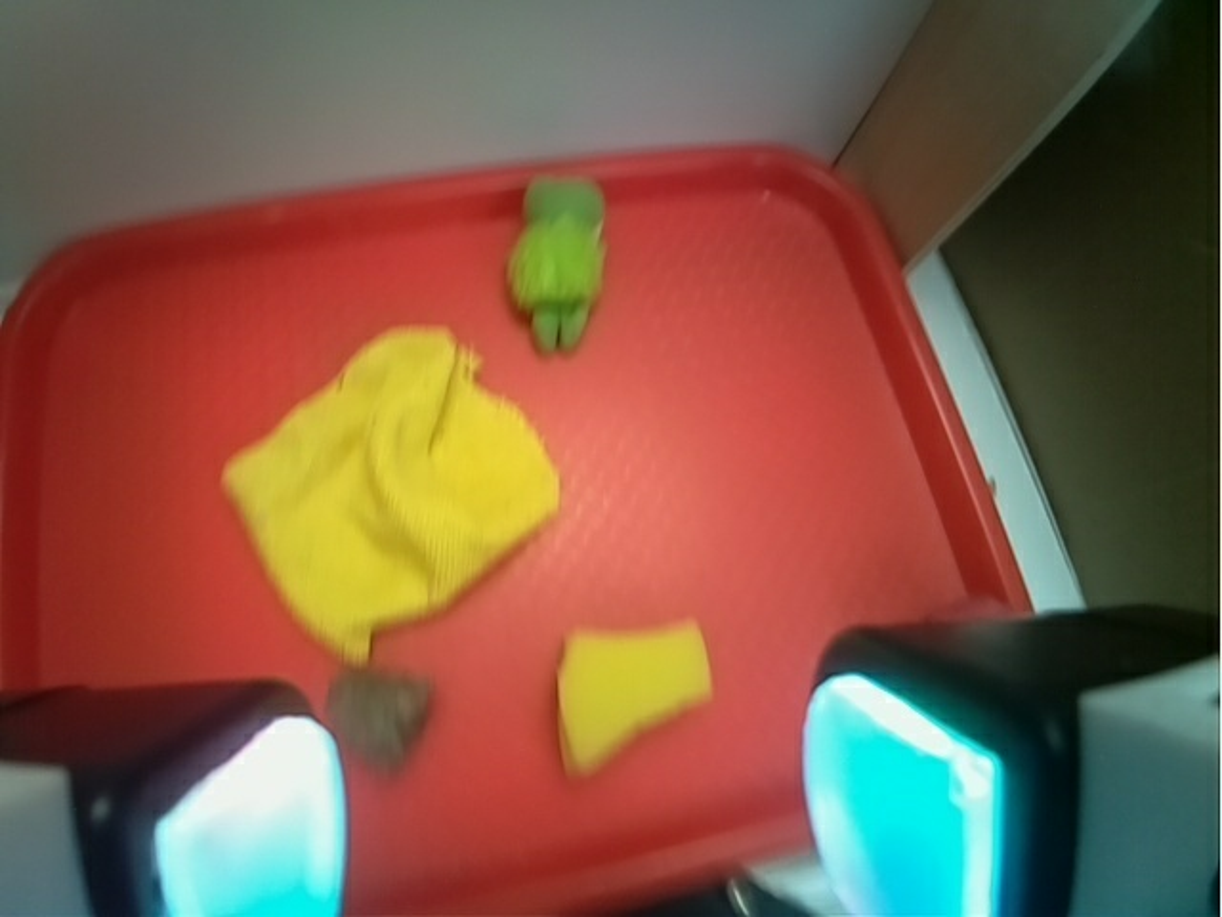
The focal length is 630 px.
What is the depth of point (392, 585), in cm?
24.3
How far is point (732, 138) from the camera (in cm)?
31.4
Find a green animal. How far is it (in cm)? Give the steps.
Position in the image: (558, 256)
Edge pixels: (551, 352), (560, 181)
Apparent size = sqrt((560 - 551)**2 + (352 - 181)**2) = 171 px
True size ~ 7.9 cm
Distance = focal length * true size / apparent size = 630 * 7.9 / 171 = 29.1 cm
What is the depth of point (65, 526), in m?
0.246
